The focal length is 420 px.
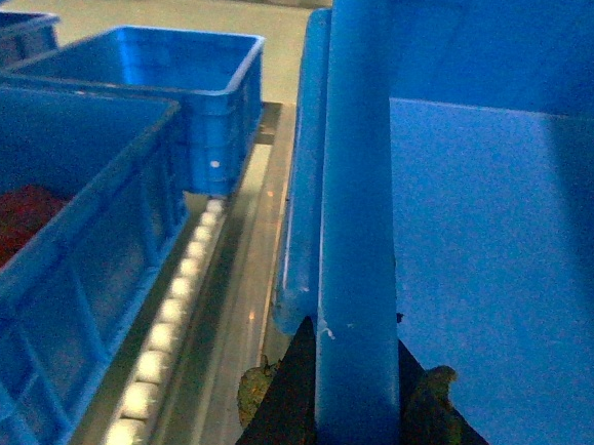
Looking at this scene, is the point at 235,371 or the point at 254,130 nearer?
the point at 235,371

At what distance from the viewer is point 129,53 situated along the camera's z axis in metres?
0.91

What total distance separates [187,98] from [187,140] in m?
0.06

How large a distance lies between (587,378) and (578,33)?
0.20 meters

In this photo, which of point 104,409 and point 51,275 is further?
point 104,409

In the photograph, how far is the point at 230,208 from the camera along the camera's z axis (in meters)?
0.63

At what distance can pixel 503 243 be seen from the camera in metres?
0.26

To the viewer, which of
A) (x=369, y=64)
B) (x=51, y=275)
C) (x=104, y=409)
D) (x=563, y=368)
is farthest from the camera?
(x=104, y=409)

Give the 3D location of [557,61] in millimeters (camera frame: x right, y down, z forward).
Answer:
(164, -102, 259)

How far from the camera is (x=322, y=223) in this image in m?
0.09

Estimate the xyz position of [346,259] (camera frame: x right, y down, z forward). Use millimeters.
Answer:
(10, 7, 82)

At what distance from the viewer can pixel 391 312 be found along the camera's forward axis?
76 mm

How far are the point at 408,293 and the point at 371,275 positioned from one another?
7.24 inches

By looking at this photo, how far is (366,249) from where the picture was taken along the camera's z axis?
83 mm

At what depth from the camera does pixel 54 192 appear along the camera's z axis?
0.59 m

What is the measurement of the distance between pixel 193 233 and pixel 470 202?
395mm

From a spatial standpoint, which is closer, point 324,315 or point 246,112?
point 324,315

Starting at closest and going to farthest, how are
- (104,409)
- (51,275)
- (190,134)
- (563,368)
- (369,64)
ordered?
1. (369,64)
2. (563,368)
3. (51,275)
4. (104,409)
5. (190,134)

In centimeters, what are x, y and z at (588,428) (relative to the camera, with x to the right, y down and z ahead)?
(16.2, 11.5, 22.2)

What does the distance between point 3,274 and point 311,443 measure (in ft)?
0.82

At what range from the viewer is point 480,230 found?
0.872 feet

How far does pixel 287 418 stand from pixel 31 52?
3.363ft

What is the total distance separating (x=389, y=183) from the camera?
0.09m
